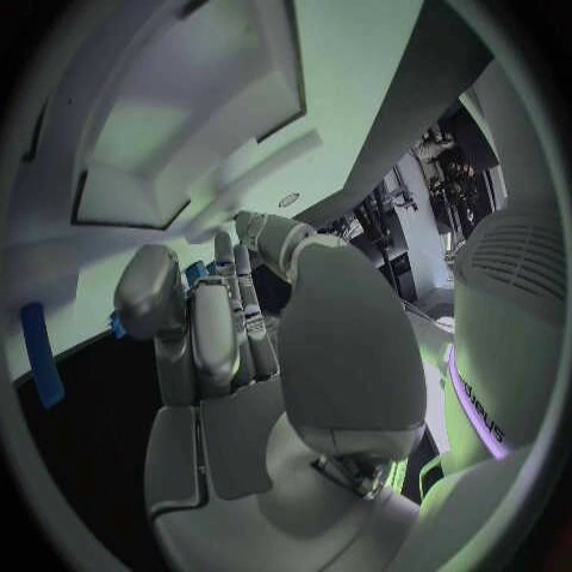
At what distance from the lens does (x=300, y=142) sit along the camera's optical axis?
8.0cm

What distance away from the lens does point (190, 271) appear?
0.520 ft

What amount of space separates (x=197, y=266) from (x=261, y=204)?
0.290ft

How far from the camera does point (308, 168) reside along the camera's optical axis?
0.367ft

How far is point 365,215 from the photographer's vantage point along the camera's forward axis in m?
0.561

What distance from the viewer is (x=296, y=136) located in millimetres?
73

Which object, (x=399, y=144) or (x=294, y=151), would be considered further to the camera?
(x=399, y=144)

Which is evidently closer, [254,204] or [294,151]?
[294,151]

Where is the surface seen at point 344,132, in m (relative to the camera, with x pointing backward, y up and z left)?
(-0.085, 0.082, -0.042)

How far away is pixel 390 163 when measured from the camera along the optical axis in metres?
0.199

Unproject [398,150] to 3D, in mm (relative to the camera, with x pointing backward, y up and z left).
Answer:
(-155, 145, -156)

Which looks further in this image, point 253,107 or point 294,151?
point 294,151

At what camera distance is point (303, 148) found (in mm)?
83

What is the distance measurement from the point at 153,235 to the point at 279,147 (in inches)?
3.34

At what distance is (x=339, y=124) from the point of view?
2.96 inches

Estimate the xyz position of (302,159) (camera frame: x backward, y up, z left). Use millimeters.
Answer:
(-94, 67, -13)

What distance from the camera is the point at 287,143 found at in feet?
0.250

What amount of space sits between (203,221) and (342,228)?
139.9 cm

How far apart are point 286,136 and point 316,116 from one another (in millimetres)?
18

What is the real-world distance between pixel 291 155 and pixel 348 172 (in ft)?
0.383

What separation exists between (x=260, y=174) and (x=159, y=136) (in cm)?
7.0

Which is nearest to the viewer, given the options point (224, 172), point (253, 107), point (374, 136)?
point (253, 107)

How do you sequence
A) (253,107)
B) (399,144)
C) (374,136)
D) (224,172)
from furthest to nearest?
(399,144), (374,136), (224,172), (253,107)
